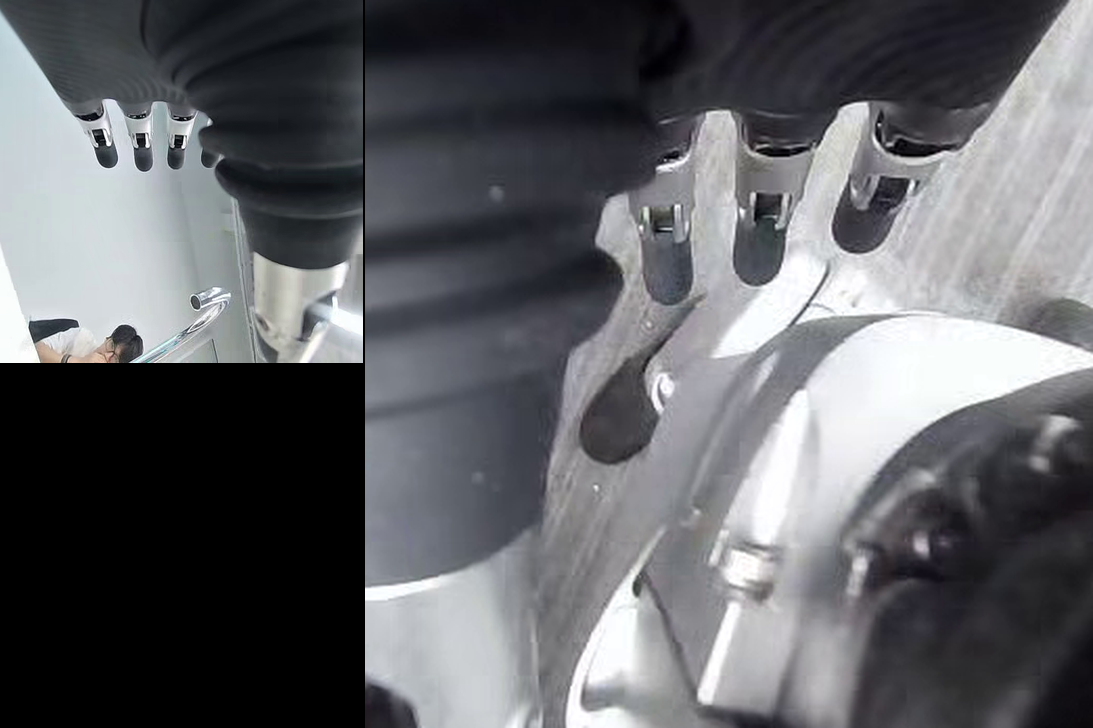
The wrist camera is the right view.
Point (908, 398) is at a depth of 4.9 inches.
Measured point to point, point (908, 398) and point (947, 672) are 2.1 inches apart.
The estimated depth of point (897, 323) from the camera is 5.2 inches.
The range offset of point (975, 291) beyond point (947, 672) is 23.7 inches.
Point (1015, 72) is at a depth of 4.5 inches.
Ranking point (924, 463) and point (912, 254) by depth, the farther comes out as point (912, 254).
